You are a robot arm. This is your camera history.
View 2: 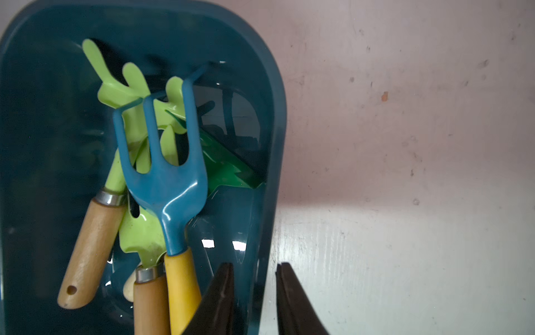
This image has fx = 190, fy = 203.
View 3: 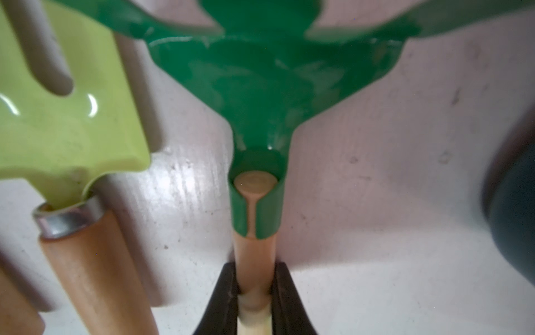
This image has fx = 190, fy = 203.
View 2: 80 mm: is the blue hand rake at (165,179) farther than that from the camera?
yes
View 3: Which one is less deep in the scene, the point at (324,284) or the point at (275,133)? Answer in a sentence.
Of the point at (324,284) and the point at (275,133), the shallower in depth is the point at (275,133).
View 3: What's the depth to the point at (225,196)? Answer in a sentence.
The distance from the camera to the point at (225,196) is 81 mm.
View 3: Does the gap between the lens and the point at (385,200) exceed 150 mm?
no
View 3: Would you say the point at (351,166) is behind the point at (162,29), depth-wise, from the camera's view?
yes
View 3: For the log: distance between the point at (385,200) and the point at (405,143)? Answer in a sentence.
The point at (385,200) and the point at (405,143) are 24 mm apart.
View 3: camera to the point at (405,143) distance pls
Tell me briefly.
The point at (405,143) sits 69 mm from the camera.
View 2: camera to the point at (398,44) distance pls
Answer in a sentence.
Relative to the camera, the point at (398,44) sits at a depth of 134 mm.
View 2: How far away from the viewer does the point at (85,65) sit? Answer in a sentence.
In camera coordinates, the point at (85,65) has a depth of 127 mm.
